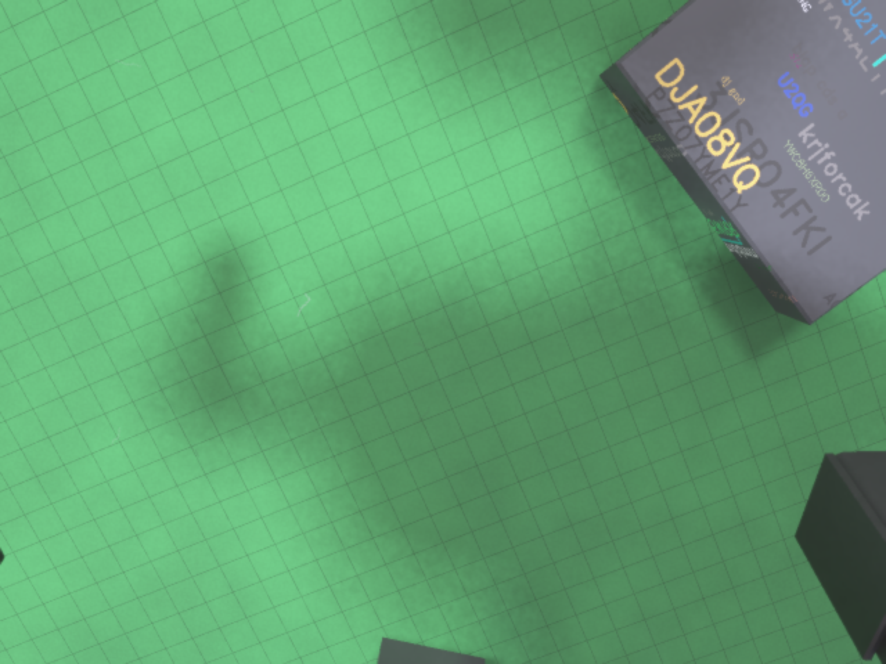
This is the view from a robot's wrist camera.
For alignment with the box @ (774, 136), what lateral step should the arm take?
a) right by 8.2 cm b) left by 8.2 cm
a

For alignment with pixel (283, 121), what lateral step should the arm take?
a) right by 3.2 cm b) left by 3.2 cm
b

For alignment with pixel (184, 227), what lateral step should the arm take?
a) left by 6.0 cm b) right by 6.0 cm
a

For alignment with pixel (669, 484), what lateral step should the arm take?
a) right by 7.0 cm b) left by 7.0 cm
a

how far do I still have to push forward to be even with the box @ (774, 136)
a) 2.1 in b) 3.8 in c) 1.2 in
b

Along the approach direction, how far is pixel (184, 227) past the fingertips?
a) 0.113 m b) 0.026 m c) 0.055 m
a

